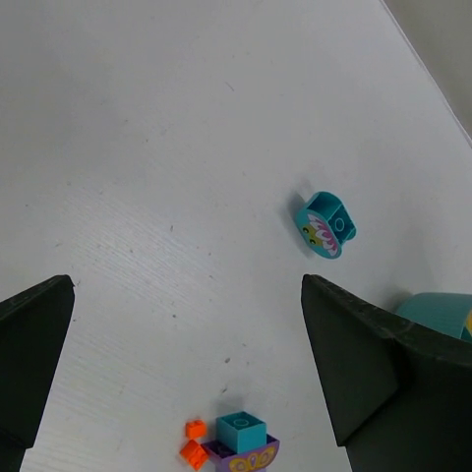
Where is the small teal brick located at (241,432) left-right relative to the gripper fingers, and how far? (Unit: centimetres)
4.1 centimetres right
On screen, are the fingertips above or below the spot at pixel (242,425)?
above
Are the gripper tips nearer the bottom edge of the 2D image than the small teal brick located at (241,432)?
no
